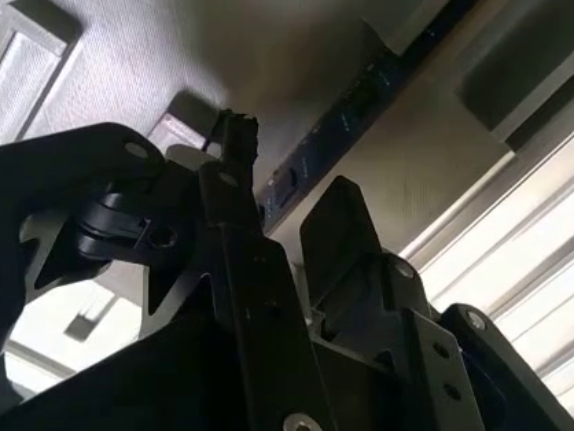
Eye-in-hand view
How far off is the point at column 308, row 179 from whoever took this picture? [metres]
0.145 metres

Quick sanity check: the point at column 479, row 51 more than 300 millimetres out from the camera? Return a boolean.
false

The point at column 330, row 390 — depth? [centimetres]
8.0 centimetres

